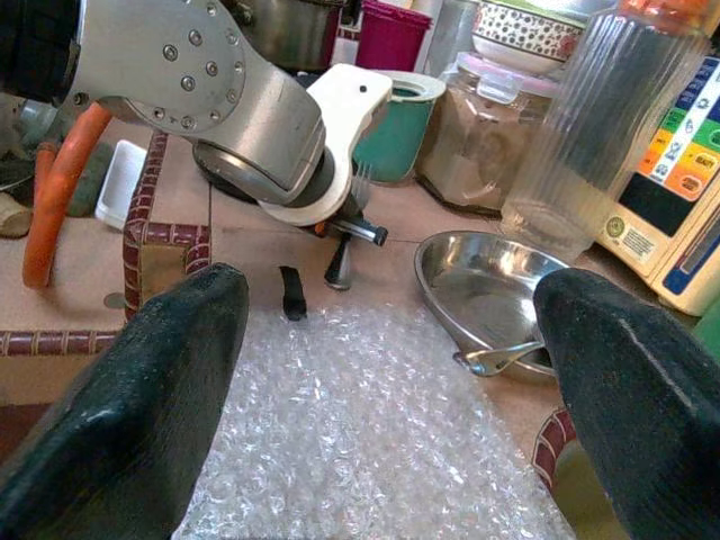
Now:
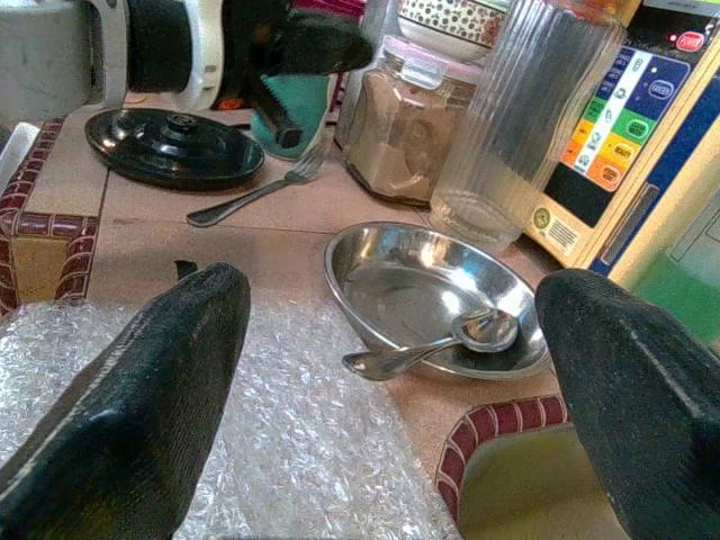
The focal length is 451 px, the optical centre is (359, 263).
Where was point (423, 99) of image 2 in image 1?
[498, 113]
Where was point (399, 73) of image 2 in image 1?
[474, 89]
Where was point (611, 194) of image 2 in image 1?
[692, 203]
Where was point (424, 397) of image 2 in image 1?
[513, 396]
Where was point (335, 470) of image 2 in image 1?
[447, 456]
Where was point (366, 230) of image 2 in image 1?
[452, 238]
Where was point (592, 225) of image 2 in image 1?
[670, 234]
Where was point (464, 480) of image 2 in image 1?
[555, 474]
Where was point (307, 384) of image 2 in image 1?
[413, 379]
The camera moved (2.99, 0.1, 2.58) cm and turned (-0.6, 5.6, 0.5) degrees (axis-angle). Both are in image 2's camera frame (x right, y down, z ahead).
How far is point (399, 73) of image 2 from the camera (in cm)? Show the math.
Same point in image 1: (474, 89)
Lens distortion: small
With the camera's turn undone = (474, 89) rotated by (0.6, -5.6, -0.5) degrees = (427, 86)
Disparity in x = 427 - 399 = 28 px
Pixels from centre = 427 - 359 = 68 px
Depth = (focal length × move right - pixels from centre × move ahead) / disparity = (451 × 2.99 - 68 × 2.58) / 28 = (1348.49 - 175.44) / 28 = 1173.05 / 28 = 41.9 cm
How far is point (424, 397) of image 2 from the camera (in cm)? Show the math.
Same point in image 1: (513, 396)
Lens distortion: small
With the camera's turn undone = (513, 396) rotated by (0.6, -5.6, -0.5) degrees = (466, 386)
Disparity in x = 466 - 424 = 42 px
Pixels from centre = 466 - 359 = 107 px
Depth = (focal length × move right - pixels from centre × move ahead) / disparity = (451 × 2.99 - 107 × 2.58) / 42 = (1348.49 - 276.06) / 42 = 1072.43 / 42 = 25.5 cm
